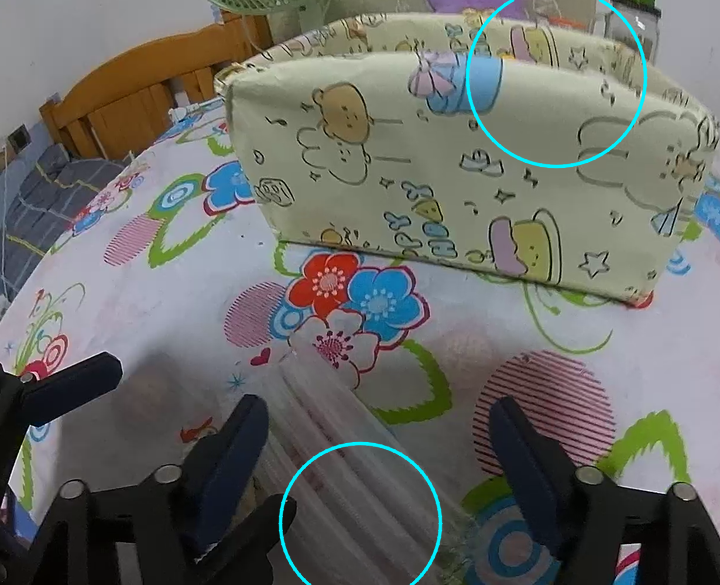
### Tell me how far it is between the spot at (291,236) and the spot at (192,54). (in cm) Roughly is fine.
67 cm.

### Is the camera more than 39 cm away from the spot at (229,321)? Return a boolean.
False

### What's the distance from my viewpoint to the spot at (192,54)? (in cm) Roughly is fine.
56 cm.

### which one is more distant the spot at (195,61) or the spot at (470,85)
The spot at (195,61).

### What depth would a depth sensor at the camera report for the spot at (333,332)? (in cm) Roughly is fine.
16 cm.

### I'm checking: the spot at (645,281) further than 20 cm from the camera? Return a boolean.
False

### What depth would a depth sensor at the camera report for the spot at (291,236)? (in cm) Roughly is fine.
19 cm.

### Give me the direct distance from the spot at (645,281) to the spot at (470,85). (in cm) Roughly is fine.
11 cm.

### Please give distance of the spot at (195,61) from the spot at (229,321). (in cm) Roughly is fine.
70 cm.

